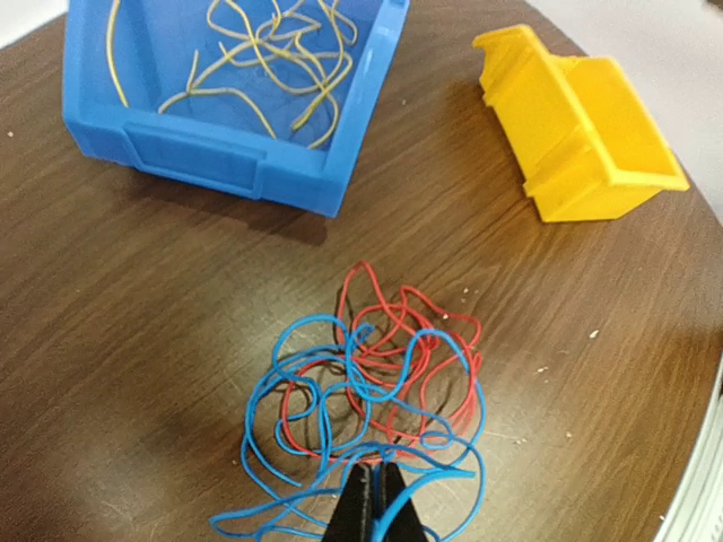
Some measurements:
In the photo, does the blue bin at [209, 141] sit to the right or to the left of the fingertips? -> Left
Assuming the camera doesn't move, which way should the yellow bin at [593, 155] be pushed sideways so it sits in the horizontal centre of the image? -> Left
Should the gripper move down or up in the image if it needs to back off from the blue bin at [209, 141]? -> Down
